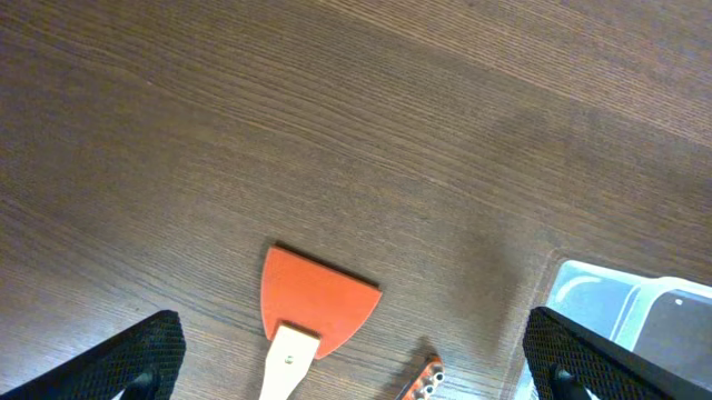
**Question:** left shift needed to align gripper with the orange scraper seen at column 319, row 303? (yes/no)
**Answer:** Yes

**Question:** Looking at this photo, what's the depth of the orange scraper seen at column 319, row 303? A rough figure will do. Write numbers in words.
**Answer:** Twenty-nine centimetres

